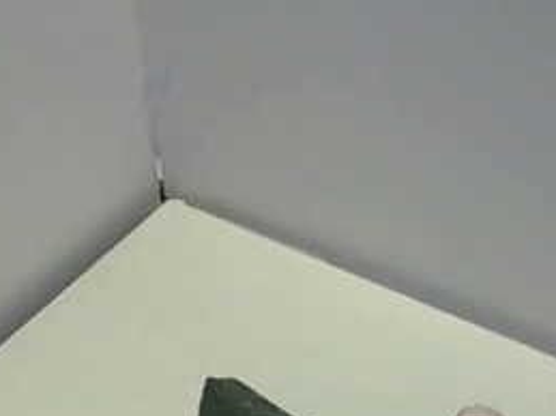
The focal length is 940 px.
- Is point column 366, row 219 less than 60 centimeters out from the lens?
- no
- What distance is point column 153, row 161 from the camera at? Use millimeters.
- I'd estimate 1066 millimeters.
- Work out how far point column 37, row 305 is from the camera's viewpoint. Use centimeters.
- About 97.0 centimeters from the camera.
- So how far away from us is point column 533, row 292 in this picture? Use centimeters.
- Looks like 88.5 centimeters.
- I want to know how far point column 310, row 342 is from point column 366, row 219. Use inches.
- 5.1 inches
